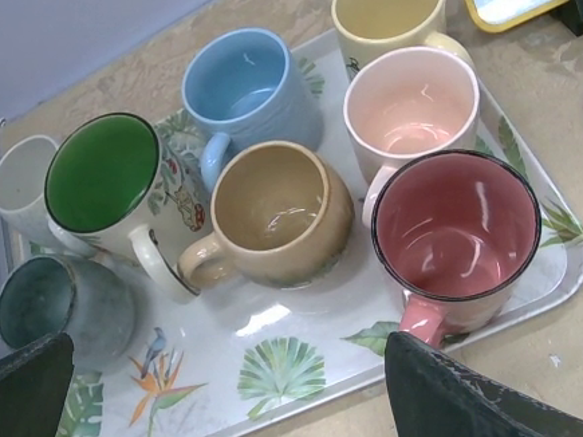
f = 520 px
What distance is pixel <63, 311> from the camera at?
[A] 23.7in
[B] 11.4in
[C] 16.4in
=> [C]
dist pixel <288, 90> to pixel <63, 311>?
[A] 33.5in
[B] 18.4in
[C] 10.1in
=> [C]
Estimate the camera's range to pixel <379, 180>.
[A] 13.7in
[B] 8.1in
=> [A]
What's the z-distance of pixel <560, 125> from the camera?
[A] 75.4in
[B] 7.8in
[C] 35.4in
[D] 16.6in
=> [D]
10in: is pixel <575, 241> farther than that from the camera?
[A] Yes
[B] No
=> [A]
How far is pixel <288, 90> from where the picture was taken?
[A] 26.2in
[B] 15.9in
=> [B]
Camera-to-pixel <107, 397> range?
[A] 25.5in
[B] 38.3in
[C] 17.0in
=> [C]
